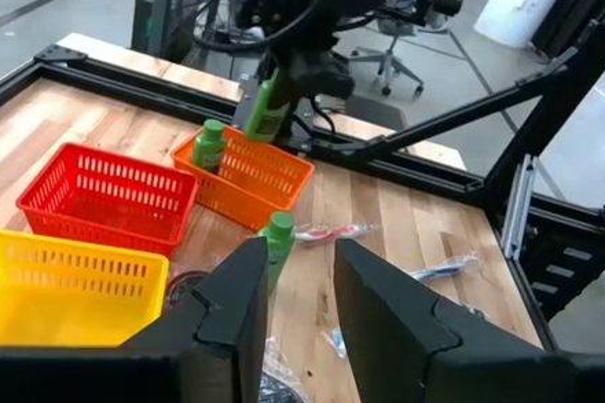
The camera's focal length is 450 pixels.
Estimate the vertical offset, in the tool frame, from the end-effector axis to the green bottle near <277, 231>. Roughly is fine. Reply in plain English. The gripper's vertical error to the green bottle near <277, 231>, expressed in its own frame, is 12 cm down.
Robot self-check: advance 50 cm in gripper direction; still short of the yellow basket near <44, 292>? nope
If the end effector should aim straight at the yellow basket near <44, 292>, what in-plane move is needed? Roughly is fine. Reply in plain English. In the wrist camera view, aligning the jaws with the yellow basket near <44, 292> takes a move of 20 cm to the left and 17 cm down.
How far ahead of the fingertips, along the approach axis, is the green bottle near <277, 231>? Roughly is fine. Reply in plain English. The remaining forward travel before the fingers are even with the green bottle near <277, 231> is 28 cm.
